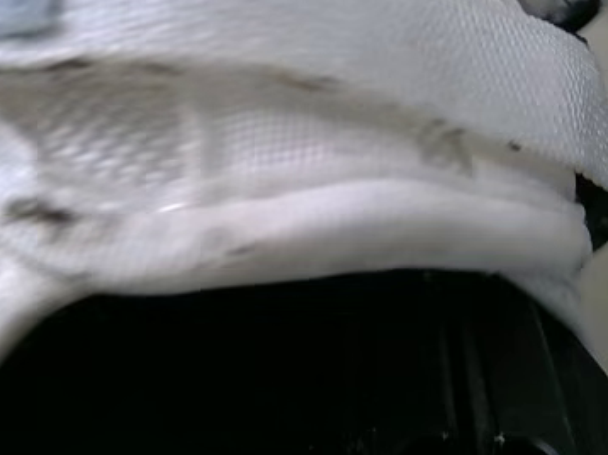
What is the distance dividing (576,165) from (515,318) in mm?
16

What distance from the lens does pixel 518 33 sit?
0.066 metres

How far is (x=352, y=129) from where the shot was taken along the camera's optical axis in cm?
5.6

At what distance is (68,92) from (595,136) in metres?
0.051

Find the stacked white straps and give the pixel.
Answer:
(243, 16)

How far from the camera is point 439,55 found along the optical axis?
60 millimetres

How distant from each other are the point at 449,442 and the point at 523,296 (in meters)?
0.017

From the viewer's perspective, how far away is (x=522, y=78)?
64 millimetres

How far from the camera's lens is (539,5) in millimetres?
78

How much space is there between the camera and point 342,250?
0.182 ft

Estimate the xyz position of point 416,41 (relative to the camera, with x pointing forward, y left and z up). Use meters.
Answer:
(0.059, -0.010, 0.017)

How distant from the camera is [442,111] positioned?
0.058 meters

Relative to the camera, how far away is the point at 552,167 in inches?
2.50

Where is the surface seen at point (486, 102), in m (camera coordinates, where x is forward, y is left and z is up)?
(0.061, -0.017, 0.012)
